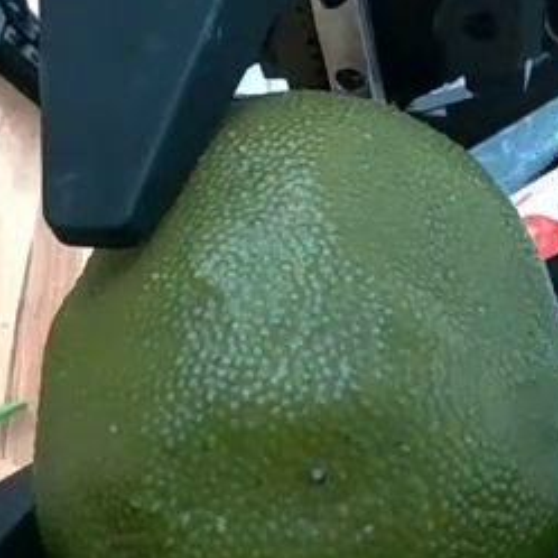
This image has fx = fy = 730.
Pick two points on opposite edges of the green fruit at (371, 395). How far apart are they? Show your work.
Actual size ≈ 6.5 cm
Opposite edges: (43, 537), (557, 315)
Apparent size = sqrt((557 - 43)^2 + (537 - 315)^2) = 560 px
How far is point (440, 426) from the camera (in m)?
0.073
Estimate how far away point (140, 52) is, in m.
0.078
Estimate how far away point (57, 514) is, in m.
0.080
